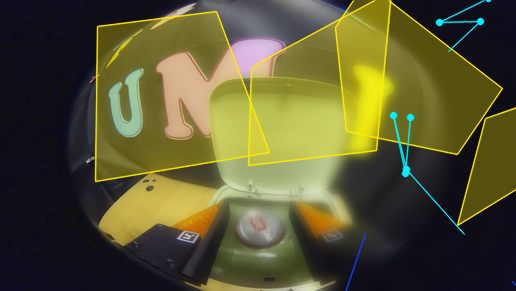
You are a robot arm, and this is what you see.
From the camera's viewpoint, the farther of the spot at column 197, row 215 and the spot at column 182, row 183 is the spot at column 182, row 183.
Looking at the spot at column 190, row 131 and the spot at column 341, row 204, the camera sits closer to the spot at column 190, row 131.
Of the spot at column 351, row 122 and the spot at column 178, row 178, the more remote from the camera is the spot at column 178, row 178.
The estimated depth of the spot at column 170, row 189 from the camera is 532mm.
